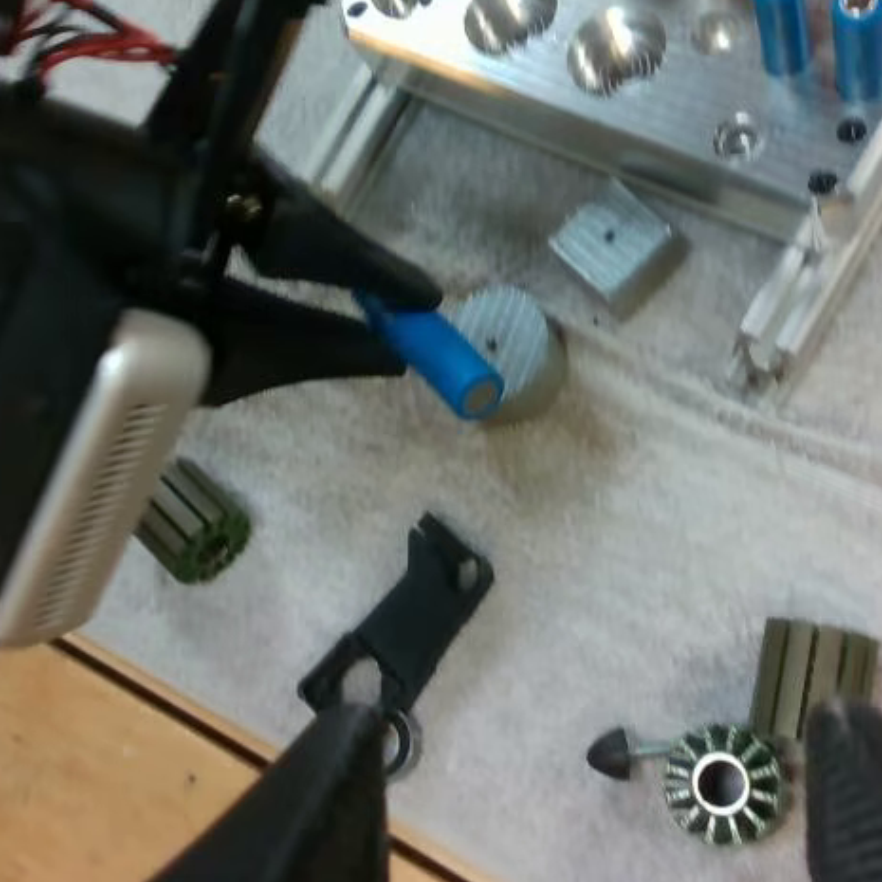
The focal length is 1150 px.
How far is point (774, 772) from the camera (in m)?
0.392
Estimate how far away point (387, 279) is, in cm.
34.9
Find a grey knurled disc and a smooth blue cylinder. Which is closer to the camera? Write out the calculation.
Grey knurled disc: pixel (503, 321), depth ~ 48.0 cm
Smooth blue cylinder: pixel (780, 12), depth ~ 40.5 cm
Compare the depths: 40.5 < 48.0
Closer to the camera: smooth blue cylinder
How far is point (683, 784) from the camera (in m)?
0.399
